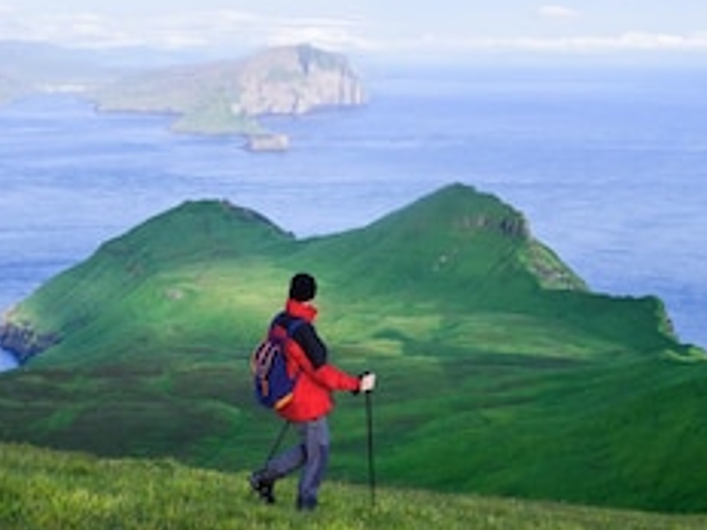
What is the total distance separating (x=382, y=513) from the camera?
17376mm

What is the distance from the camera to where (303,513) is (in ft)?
51.5

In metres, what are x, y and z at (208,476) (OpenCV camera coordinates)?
(-2.54, 3.75, 20.33)

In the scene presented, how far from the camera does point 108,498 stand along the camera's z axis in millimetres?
13876

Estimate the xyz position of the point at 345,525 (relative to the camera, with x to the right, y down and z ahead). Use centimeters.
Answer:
(-8, 323, 1424)

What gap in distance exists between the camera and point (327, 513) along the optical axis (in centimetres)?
1636

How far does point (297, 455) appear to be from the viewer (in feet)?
53.6

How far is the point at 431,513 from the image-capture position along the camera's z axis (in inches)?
745

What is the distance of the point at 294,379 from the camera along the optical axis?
51.2ft

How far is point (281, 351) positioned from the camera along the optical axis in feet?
51.0

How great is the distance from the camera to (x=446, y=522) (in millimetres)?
17523
